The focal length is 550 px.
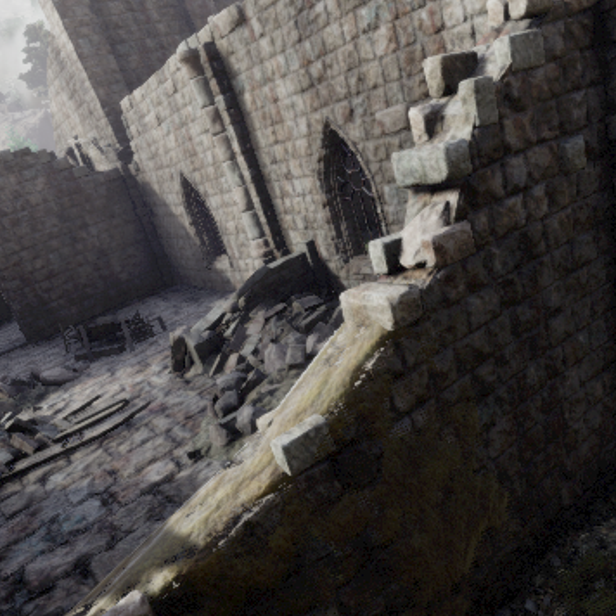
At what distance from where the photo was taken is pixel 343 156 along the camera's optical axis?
41.8ft

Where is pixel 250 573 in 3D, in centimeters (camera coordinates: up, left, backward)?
(-234, 50, -467)

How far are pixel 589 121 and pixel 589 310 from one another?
2362 millimetres

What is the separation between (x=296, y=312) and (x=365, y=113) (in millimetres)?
4488

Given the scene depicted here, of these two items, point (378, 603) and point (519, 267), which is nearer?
point (378, 603)

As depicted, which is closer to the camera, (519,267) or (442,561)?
(442,561)

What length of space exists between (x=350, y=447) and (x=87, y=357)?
13803 mm

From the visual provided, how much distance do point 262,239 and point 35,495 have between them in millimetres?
8571

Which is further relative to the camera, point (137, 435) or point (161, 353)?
point (161, 353)

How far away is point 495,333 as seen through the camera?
6324mm

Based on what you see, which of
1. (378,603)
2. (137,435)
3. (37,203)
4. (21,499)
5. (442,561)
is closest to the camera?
(378,603)

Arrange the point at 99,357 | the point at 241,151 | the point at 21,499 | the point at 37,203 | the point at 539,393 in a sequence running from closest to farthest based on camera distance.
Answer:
the point at 539,393 → the point at 21,499 → the point at 241,151 → the point at 99,357 → the point at 37,203

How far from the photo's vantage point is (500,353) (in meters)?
6.40

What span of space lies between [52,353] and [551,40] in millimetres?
17814

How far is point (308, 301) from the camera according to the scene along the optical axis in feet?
42.8

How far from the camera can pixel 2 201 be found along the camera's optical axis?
2104cm

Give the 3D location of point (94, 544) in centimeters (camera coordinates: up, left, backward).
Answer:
(-322, 288, -739)

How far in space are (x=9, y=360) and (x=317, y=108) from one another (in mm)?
14763

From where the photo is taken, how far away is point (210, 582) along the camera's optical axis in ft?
14.7

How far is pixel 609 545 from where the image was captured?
23.1ft

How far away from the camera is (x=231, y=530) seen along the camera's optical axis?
4.67 m

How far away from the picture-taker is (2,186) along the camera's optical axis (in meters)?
21.0

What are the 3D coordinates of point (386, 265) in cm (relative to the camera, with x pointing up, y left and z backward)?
(44, -87, -604)
